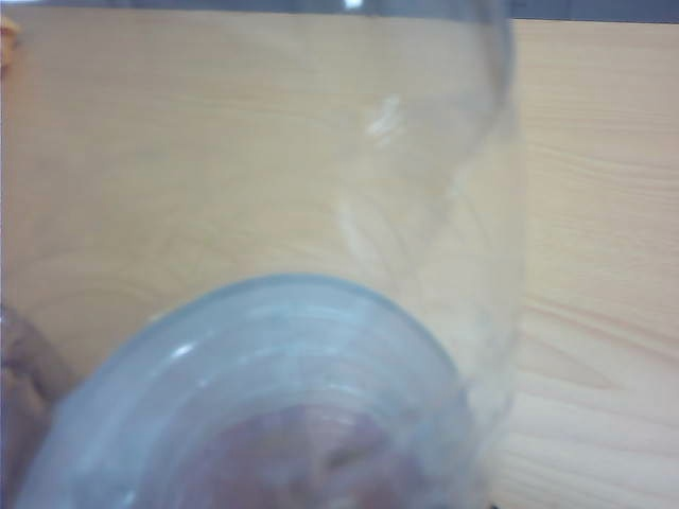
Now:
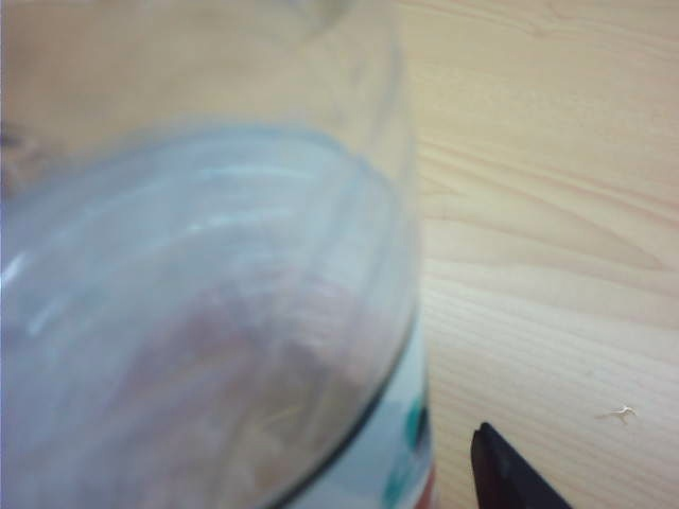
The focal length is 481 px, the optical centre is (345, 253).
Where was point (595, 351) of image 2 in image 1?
[554, 475]
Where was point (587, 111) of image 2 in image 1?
[529, 225]
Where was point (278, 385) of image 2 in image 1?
out of view
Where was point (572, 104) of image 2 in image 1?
[515, 218]
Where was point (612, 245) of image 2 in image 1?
[562, 360]
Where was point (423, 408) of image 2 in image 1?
out of view
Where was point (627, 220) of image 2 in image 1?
[574, 333]
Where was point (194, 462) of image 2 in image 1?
out of view
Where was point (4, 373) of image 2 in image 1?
out of view
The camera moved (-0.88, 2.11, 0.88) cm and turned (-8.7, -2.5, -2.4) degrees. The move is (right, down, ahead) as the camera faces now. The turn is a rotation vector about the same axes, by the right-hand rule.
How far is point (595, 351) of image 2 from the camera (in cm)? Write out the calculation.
Match in image 1: (554, 475)
Lens distortion: small
With the camera's turn undone = (554, 475) rotated by (8.7, 2.5, 2.4) degrees = (559, 403)
Disparity in y = 403 - 351 = 52 px
Pixels from centre = 403 - 253 = 150 px
Depth = (focal length * move down - pixels from centre * move ahead) / disparity = (481 * 2.11 - 150 * 0.88) / 52 = (1014.91 - 132) / 52 = 882.91 / 52 = 17.0 cm
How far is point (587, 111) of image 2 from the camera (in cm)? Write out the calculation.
Match in image 1: (529, 225)
Lens distortion: small
With the camera's turn undone = (529, 225) rotated by (8.7, 2.5, 2.4) degrees = (560, 158)
Disparity in y = 158 - 111 = 47 px
Pixels from centre = 158 - 253 = -95 px
Depth = (focal length * move down - pixels from centre * move ahead) / disparity = (481 * 2.11 - (-95) * 0.88) / 47 = (1014.91 - (-83.6)) / 47 = 1098.51 / 47 = 23.4 cm
